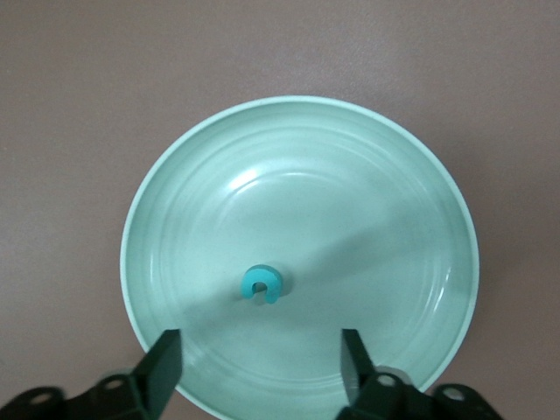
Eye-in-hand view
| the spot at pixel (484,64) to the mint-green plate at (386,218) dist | 100 mm |
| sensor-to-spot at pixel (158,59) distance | 194 mm |
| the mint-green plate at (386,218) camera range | 196 mm |
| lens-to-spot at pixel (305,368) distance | 213 mm |
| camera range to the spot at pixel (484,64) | 185 mm |
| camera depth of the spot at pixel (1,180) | 211 mm |
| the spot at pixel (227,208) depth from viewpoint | 201 mm |
